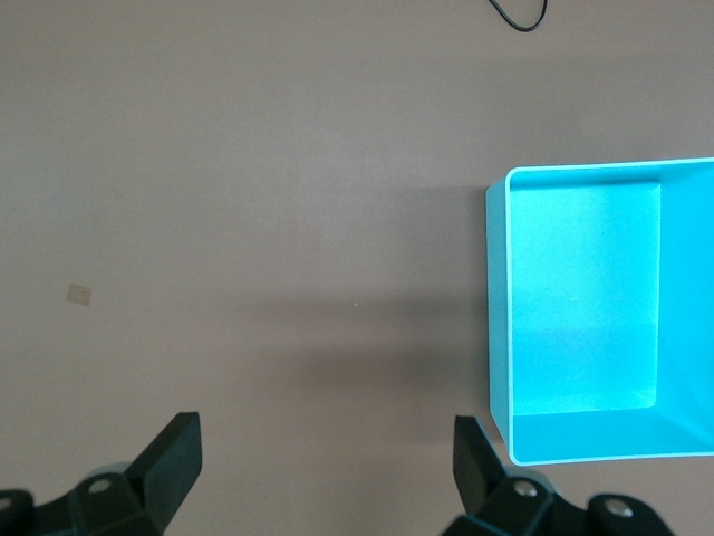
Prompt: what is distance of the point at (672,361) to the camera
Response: 53.6 cm.

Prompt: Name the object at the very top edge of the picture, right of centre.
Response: A dark, curved cable

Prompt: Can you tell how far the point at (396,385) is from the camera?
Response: 56.1 cm.

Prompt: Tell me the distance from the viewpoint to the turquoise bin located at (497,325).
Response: 50.1 cm.

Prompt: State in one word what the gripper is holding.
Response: Nothing

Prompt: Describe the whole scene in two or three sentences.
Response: A plain greyish-beige surface fills most of the view, with an empty bright blue plastic bin on the right side. Two black gripper fingers reach in from the bottom edge, and a bit of dark cable shows at the top. A small tan square mark is on the surface at the left.

